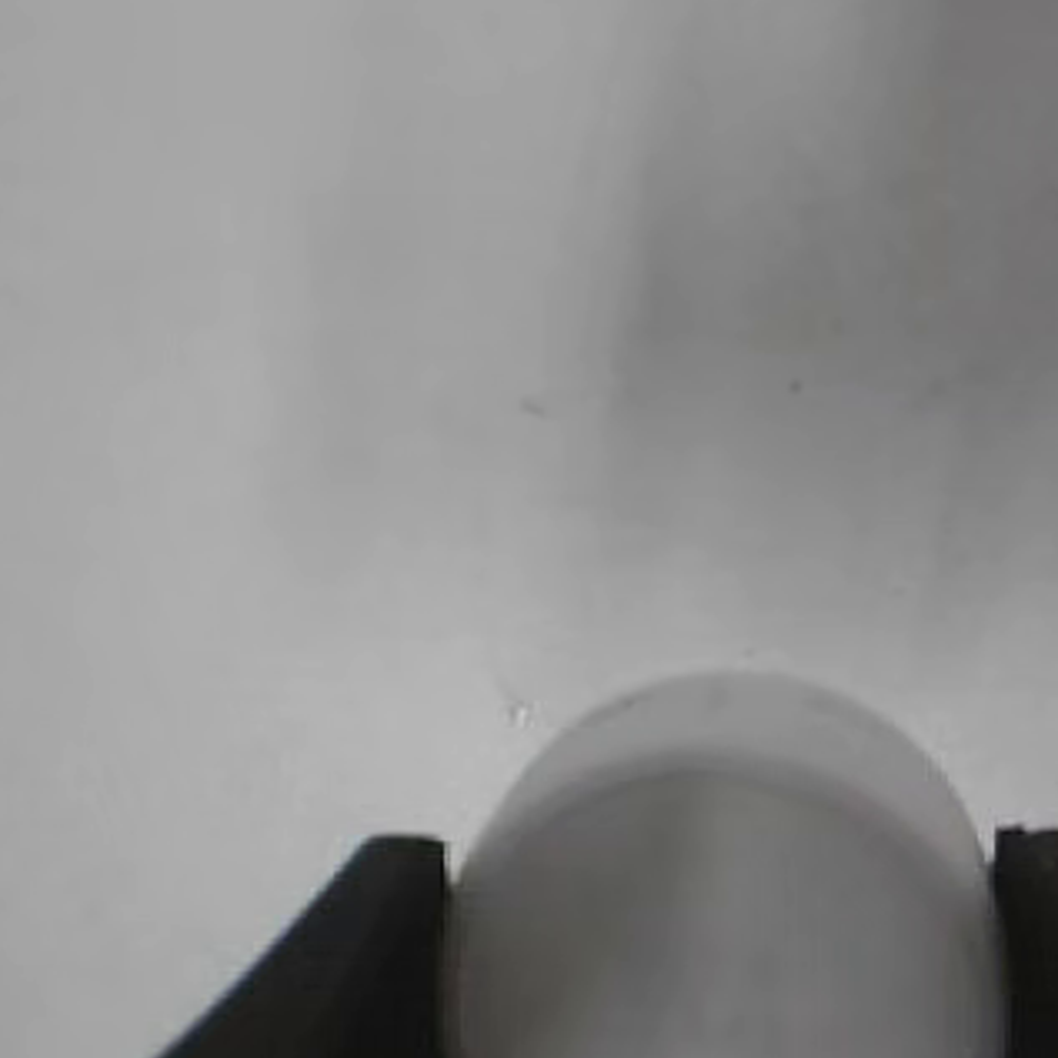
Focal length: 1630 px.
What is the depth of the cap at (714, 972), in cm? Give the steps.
Real span ≈ 3.5 cm
Opposite edges: (445, 972), (999, 972)
Apparent span = 999 - 445 = 554 px
Distance from the camera = focal length × real span / apparent span = 1630 × 3.5 / 554 = 10.3 cm
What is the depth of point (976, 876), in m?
0.11
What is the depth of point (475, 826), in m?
0.17
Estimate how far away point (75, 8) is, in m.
0.15
